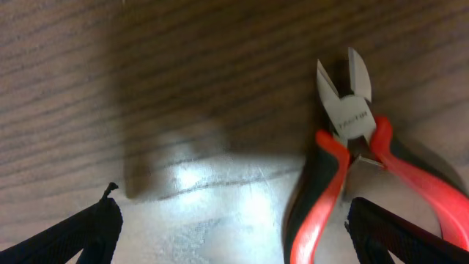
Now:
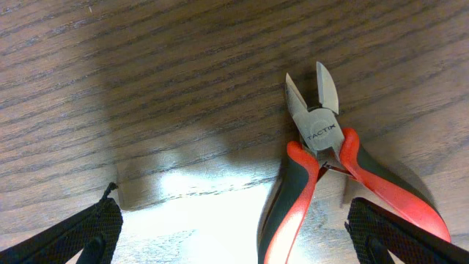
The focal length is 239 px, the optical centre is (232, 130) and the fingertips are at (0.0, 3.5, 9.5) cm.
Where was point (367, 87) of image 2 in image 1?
[401, 75]
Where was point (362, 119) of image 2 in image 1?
[395, 107]
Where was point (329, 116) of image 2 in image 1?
[361, 104]
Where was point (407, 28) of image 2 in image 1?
[444, 12]
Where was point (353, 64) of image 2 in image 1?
[387, 50]
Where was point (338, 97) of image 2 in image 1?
[371, 84]
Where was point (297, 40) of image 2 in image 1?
[329, 28]
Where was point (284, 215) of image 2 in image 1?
[310, 207]
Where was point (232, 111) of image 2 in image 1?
[261, 100]
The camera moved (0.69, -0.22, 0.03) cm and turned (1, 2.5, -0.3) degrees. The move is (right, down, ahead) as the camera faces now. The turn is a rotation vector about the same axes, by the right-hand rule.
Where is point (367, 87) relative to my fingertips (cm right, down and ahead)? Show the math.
In image 1: (401, 75)
Lens distortion: small
Without the rotation = (401, 75) rotated by (-1, -2.5, 0.3) degrees = (385, 82)
Disparity in x = 385 - 367 = 18 px
Pixels from centre = 385 - 232 = 153 px
Depth = (focal length * move right - pixels from centre * move ahead) / disparity = (239 * 0.69 - 153 * 0.03) / 18 = (164.91 - 4.59) / 18 = 160.32 / 18 = 8.9 cm
Right of the camera = (x - centre x) * depth / focal length = (367 - 232) * 8.9 / 239 = 5.0 cm
Down from the camera = (y - centre y) * depth / focal length = (87 - 130) * 8.9 / 239 = -1.6 cm
Offset = (right, down, depth) - fingertips = (5.0, -1.6, 8.9) - (0.0, 3.5, 9.5) = (5.0, -5.1, -0.6) cm
Between the fingers? no
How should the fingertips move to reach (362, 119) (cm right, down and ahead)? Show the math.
In image 1: (395, 107)
Lens distortion: small
Without the rotation = (395, 107) rotated by (-1, -2.5, 0.3) degrees = (380, 113)
Disparity in x = 380 - 362 = 18 px
Pixels from centre = 380 - 232 = 148 px
Depth = (focal length * move right - pixels from centre * move ahead) / disparity = (239 * 0.69 - 148 * 0.03) / 18 = (164.91 - 4.44) / 18 = 160.47 / 18 = 8.9 cm
Right of the camera = (x - centre x) * depth / focal length = (362 - 232) * 8.9 / 239 = 4.8 cm
Down from the camera = (y - centre y) * depth / focal length = (119 - 130) * 8.9 / 239 = -0.4 cm
Offset = (right, down, depth) - fingertips = (4.8, -0.4, 8.9) - (0.0, 3.5, 9.5) = (4.8, -3.9, -0.6) cm
Between the fingers? no
